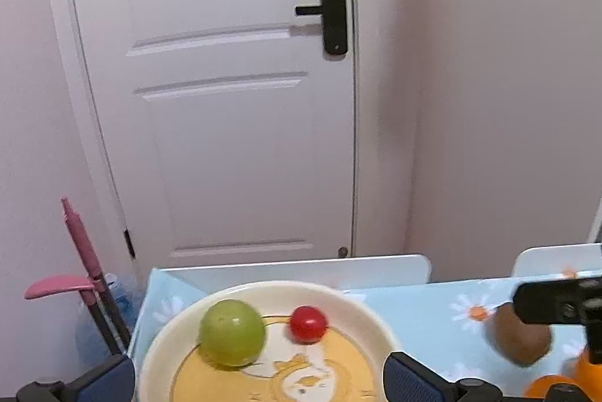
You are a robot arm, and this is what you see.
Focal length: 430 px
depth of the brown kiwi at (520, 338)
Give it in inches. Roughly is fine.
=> 12
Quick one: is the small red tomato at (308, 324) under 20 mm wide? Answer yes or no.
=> no
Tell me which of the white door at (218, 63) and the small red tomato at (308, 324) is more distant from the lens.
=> white door
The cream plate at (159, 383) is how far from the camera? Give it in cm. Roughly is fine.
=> 32
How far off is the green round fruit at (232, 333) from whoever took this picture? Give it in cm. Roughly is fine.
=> 32
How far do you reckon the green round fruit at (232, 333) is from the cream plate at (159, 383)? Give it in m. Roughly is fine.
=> 0.07
